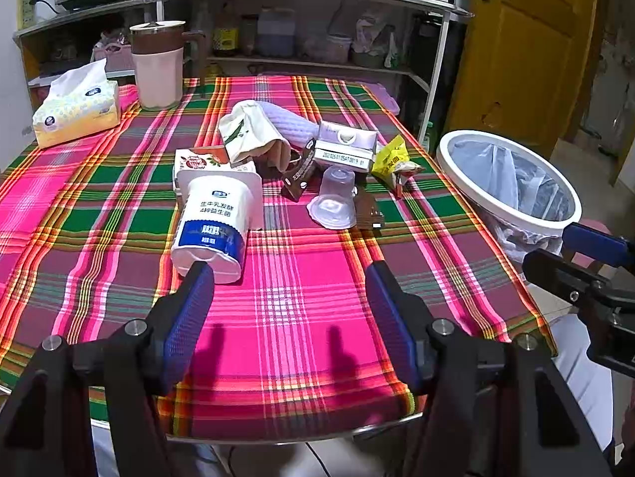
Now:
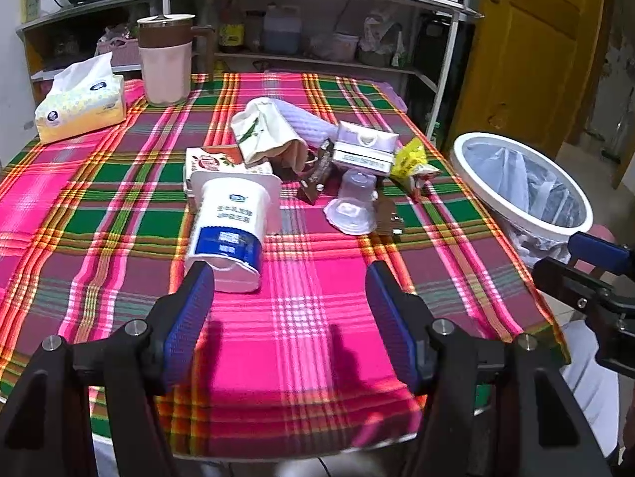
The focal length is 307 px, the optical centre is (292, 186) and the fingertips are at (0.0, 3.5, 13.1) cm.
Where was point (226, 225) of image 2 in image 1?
[208, 219]
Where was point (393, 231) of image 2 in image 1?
[373, 225]
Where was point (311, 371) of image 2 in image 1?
[291, 357]
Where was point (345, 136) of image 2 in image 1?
[326, 135]
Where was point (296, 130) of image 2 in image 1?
[280, 130]
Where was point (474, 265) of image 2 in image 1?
[455, 258]
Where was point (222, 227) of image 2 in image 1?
[204, 220]
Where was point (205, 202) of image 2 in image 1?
[190, 198]
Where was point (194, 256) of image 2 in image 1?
[178, 248]
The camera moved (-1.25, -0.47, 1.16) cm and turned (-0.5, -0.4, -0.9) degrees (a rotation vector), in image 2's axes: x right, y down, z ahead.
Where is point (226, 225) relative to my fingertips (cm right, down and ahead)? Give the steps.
Match in image 1: (208, 219)
Lens distortion: too large to triangulate
Estimated depth: about 17.4 cm
Right of the camera = (x - centre x) * depth / focal length = (226 - 292) * 17.4 / 307 = -3.7 cm
Down from the camera = (y - centre y) * depth / focal length = (225 - 186) * 17.4 / 307 = 2.2 cm
From the fingertips = (right, down, depth) - fingertips = (-3.7, 2.2, 17.4) - (0.0, 3.5, 13.1) = (-3.7, -1.3, 4.3) cm
If I closed now, would that point be between the fingertips? no
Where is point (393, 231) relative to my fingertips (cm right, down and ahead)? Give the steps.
Match in image 1: (373, 225)
Lens distortion: too large to triangulate
Estimated depth: about 22.8 cm
Right of the camera: about 7.9 cm
Down from the camera: about 3.5 cm
From the fingertips = (right, down, depth) - fingertips = (7.9, 3.5, 22.8) - (0.0, 3.5, 13.1) = (7.9, 0.0, 9.7) cm
If I closed now, would that point be between the fingertips? no
